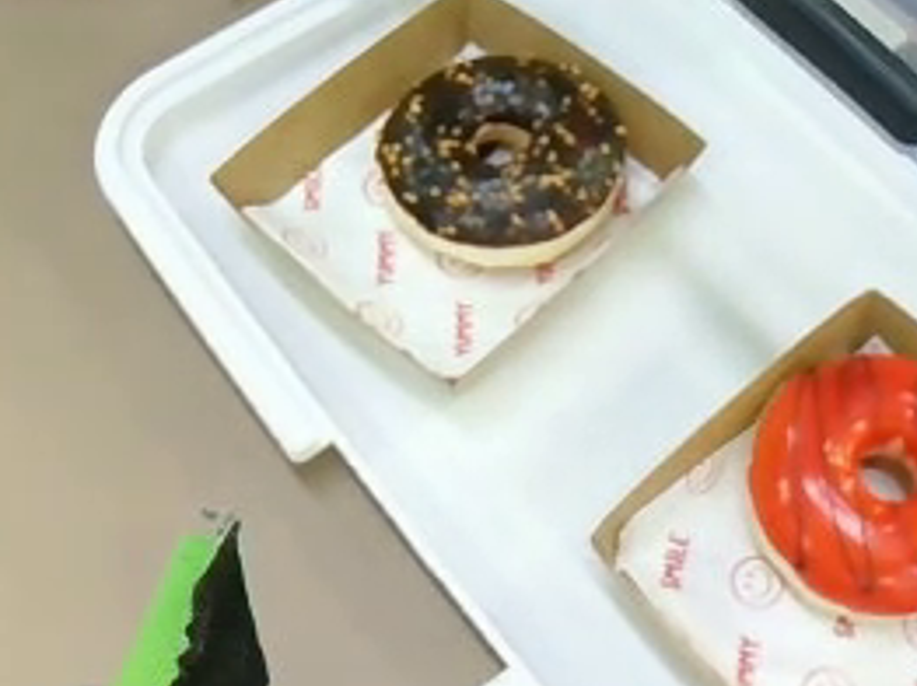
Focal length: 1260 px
Query: With a horizontal ruler's zero at the left edge of the photo, which has the smaller reading, the chocolate donut at 505,148 or the red-glazed donut at 894,414?
Result: the chocolate donut
Query: On a centred gripper, which side is a bumper pad against the red-glazed donut at 894,414 least needed, left or right?
Result: left
